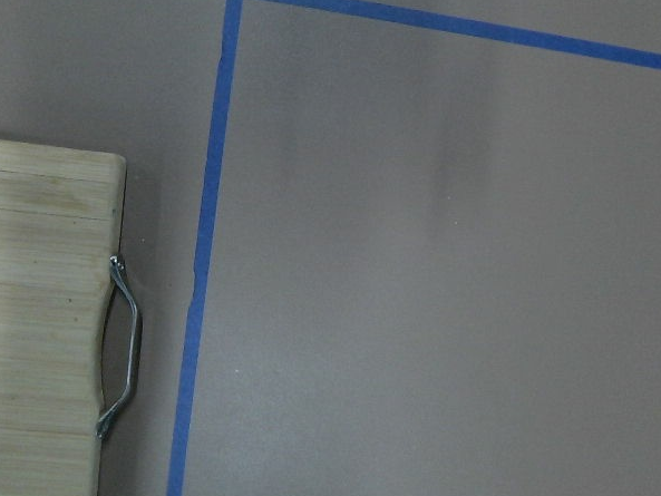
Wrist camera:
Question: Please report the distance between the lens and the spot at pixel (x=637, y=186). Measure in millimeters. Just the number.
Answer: 366

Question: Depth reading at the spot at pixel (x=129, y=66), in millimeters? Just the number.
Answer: 330

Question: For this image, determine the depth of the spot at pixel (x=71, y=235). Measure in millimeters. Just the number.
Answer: 317

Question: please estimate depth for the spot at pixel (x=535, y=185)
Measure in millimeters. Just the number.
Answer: 359

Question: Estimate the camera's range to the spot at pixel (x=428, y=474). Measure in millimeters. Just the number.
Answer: 364

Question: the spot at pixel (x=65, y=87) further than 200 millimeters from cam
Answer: Yes.

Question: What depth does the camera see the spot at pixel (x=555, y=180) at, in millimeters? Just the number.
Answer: 360

